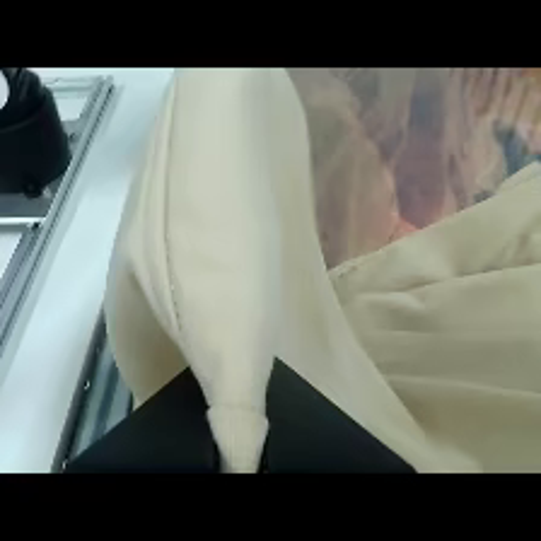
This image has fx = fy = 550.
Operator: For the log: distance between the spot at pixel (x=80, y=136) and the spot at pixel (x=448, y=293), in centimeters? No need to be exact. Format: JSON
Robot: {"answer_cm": 47}
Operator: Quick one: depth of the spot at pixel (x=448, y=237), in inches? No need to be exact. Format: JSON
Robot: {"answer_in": 19}
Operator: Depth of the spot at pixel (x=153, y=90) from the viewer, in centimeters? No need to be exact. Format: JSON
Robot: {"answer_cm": 76}
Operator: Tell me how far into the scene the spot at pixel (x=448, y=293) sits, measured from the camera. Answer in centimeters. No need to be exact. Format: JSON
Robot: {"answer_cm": 43}
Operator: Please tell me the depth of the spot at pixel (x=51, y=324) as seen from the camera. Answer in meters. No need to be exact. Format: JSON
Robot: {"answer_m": 0.49}
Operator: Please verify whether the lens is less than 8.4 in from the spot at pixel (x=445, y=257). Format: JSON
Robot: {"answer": false}
